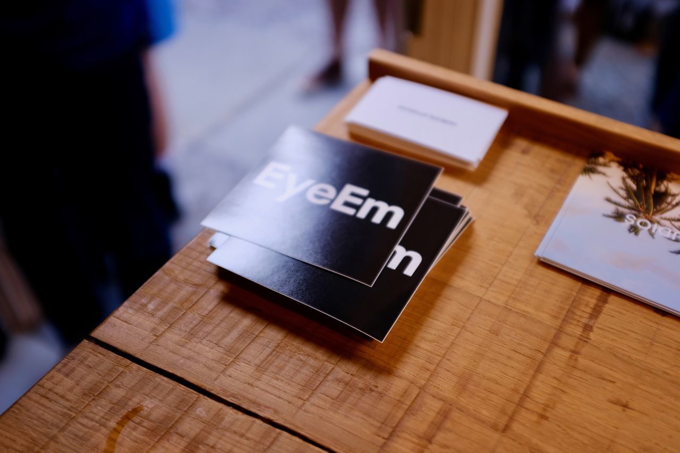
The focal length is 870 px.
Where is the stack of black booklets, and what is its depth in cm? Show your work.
Location: (337, 228)
Edges: (209, 214), (456, 239)
Apparent span = √((456 − 209)² + (239 − 214)²) = 248 px
True span ≈ 13.2 cm
Distance from the camera = focal length × true span ÷ apparent span = 870 × 13.2 ÷ 248 = 46.3 cm
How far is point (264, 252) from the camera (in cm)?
45.4
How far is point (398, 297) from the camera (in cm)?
43.5
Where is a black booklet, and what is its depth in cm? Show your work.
Location: (349, 291)
Edges: (210, 261), (469, 222)
Apparent span = √((469 − 210)² + (261 − 222)²) = 262 px
True span ≈ 13.3 cm
Distance from the camera = focal length × true span ÷ apparent span = 870 × 13.3 ÷ 262 = 44.2 cm
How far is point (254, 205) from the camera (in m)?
0.475
